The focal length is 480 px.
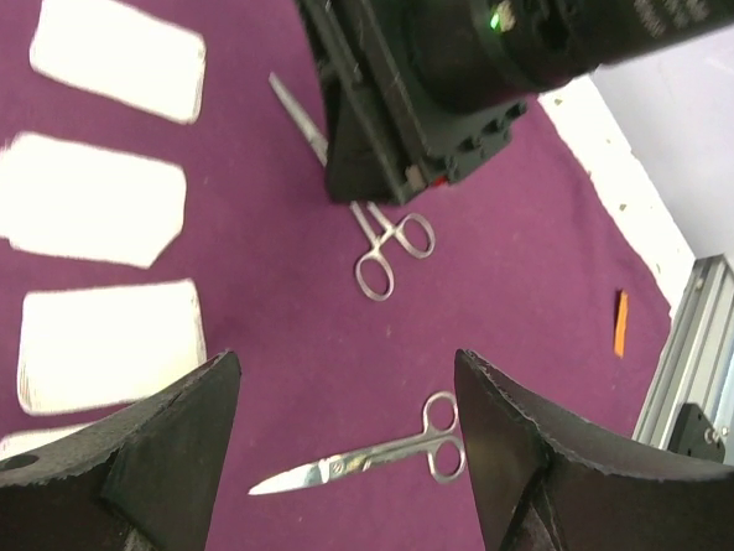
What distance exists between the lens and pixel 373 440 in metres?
0.27

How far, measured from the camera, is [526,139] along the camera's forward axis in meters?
0.39

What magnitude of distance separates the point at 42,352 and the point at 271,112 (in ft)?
0.53

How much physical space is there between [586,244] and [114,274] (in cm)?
35.7

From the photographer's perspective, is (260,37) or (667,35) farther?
(260,37)

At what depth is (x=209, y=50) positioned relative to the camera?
0.832 feet

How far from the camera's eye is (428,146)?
0.592 feet

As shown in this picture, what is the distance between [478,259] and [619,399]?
0.19 metres

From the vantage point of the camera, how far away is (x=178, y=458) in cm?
10.0

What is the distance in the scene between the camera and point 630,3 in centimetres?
12.2

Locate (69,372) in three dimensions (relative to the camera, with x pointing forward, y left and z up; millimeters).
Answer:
(196, 121, -39)

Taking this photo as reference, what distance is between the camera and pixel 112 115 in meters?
0.22

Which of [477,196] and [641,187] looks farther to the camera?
[641,187]

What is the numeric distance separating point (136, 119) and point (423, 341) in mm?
195

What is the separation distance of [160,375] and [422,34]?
17.5cm

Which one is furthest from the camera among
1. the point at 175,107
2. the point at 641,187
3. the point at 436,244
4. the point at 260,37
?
the point at 641,187

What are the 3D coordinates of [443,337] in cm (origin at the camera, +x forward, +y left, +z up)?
(30.5, -4.9, -3.9)

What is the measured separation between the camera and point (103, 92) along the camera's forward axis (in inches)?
8.72

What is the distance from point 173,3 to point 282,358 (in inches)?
7.50

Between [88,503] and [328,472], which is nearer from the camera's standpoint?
[88,503]

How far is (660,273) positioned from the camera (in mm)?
475

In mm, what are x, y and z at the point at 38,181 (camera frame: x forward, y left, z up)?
(202, 137, 39)

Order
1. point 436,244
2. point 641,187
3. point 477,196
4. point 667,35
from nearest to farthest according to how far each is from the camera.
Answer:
point 667,35, point 436,244, point 477,196, point 641,187
